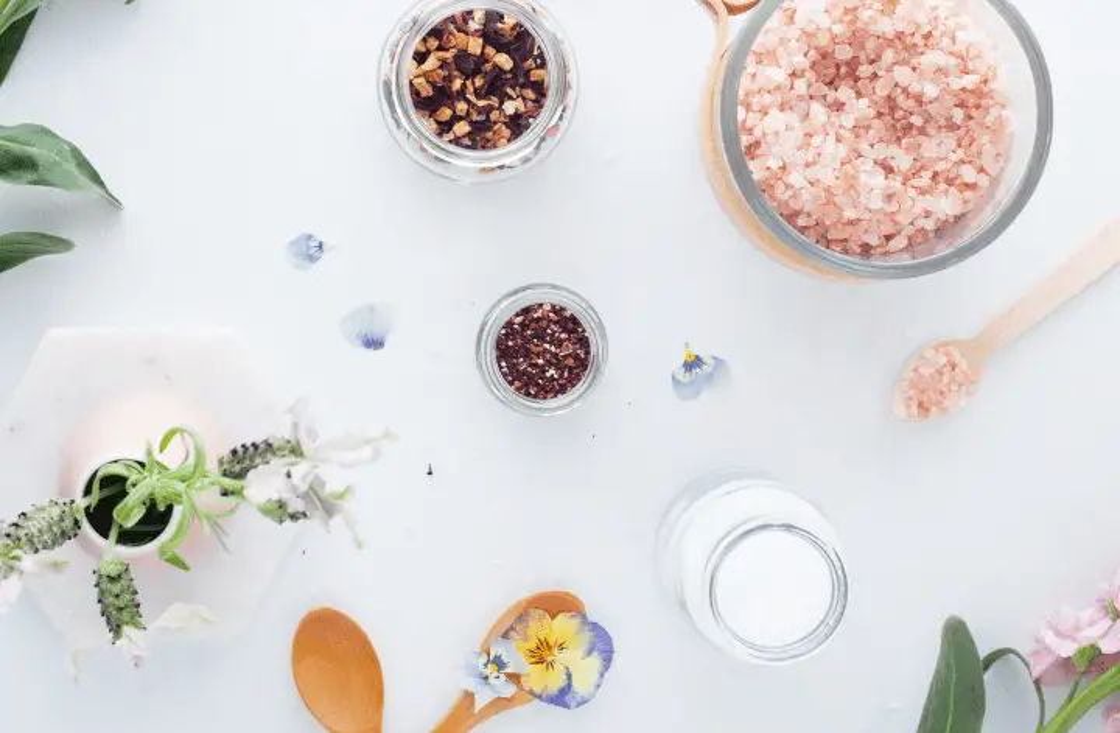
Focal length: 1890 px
Which has the larger depth value, the white flower seen at (x=307, y=470) or the small glass jar of dried flowers seen at (x=542, y=349)?
=> small glass jar of dried flowers
Determine whether the lavender sprig seen at (x=257, y=456) is positioned farther from the camera than the spot at (x=316, y=361). Yes or no?
=> no
Measure the straight-line distance from the glass jar seen at (x=753, y=567) to the yellow and purple pansy seen at (x=562, y=657). Measure in cm. Digits only.
=> 8.8
the yellow and purple pansy seen at (x=562, y=657) further than 40 cm from cam
Yes or no?
=> yes
Range to the glass jar seen at (x=753, y=567)? Measure in cm. Digits only.
=> 69.5
Checking: how far is the spot at (x=595, y=618) from the lavender sprig seen at (x=257, y=456)? Measure in cm. Digits only.
=> 18.3
I need the actual distance from the small glass jar of dried flowers seen at (x=542, y=349) to the white flower seen at (x=307, y=470), not the on-screen one. Measure in cm. Digits only.
=> 16.0
Report the depth value at the spot at (x=86, y=618). Measure in cm. Digits only.
=> 71.1
